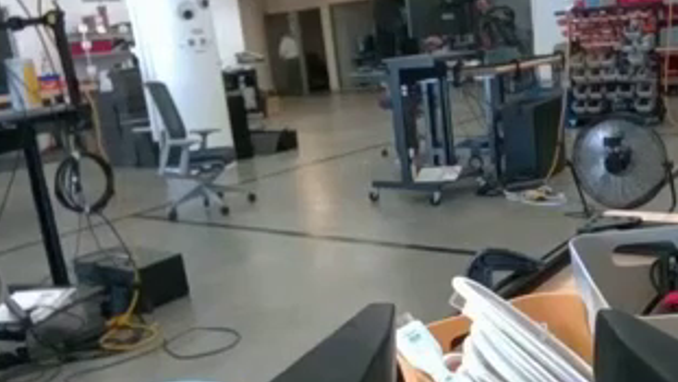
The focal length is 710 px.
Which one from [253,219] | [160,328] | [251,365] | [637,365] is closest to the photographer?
[637,365]

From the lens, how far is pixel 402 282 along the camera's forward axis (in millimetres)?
2982

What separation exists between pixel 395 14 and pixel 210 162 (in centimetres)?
170.2

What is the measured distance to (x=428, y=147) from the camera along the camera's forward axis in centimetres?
474.0

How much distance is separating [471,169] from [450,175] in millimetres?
183

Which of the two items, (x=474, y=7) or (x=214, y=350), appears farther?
(x=474, y=7)

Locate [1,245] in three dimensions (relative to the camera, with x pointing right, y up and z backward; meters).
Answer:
(-1.766, -0.294, -3.977)

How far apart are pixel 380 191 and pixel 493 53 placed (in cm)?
127.0

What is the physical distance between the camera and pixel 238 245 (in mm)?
3960

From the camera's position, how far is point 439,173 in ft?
14.400

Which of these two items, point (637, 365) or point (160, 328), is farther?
point (160, 328)

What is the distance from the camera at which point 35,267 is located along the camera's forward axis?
3.683 metres

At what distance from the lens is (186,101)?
16.781 ft

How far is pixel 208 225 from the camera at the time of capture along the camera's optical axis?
14.389ft

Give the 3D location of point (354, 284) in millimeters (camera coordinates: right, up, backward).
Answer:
(75, -408, -3078)

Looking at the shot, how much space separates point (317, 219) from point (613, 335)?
13.262 ft

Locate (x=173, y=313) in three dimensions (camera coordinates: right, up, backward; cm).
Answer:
(-70.9, -53.6, -318.5)

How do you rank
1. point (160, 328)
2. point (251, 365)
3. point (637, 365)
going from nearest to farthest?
point (637, 365) → point (251, 365) → point (160, 328)

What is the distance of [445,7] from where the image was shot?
4.689 m

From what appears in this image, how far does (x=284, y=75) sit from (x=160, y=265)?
2.957m

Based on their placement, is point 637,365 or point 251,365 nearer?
point 637,365

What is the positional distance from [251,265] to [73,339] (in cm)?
86.2

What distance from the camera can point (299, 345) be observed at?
2603 mm
